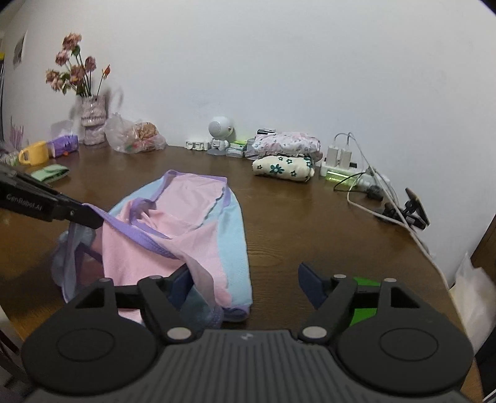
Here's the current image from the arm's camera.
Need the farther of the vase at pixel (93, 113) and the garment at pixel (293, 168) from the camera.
vase
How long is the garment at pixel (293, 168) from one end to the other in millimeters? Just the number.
151
